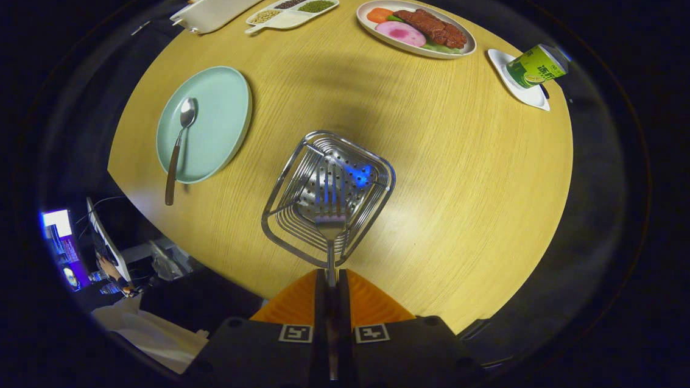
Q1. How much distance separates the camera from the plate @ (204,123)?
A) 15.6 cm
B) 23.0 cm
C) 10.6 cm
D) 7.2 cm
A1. B

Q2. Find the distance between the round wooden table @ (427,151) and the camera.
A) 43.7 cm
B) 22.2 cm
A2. B

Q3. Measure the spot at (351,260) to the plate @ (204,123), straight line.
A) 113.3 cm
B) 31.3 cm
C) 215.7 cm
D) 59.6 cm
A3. B

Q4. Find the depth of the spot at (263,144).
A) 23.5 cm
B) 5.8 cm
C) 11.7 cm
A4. A

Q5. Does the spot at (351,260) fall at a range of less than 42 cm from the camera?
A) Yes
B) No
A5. A

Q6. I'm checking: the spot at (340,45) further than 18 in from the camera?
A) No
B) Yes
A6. A

